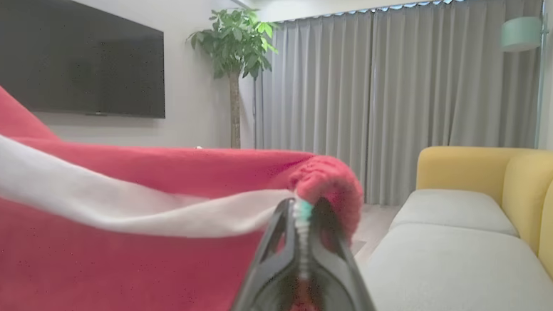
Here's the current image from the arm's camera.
Guess how far the spot at pixel 333,105 is from the lens.
Answer:
Somewhere near 3.98 meters.
Can you tell how much farther the camera is from the spot at pixel 321,16 than from the spot at pixel 497,6?
Answer:
By about 0.78 meters.
How far is the spot at pixel 503,190 from where the picture was taken?
Answer:
About 2.30 meters.
What depth would a depth sensor at the camera report for the spot at pixel 542,167?
Answer:
Roughly 1.46 meters from the viewpoint.
Distance between the spot at pixel 542,167 and the spot at pixel 503,190 please
Answer:
Best guess: 0.95 meters.
What is the depth value of the spot at pixel 312,45?
Answer:
Around 4.08 meters.
What's the distance from my viewpoint to the spot at pixel 228,9?
Answer:
3.94 meters, roughly.
How much is the distance from the spot at pixel 333,105 to the spot at pixel 312,45?
Answer:
The distance is about 0.74 meters.
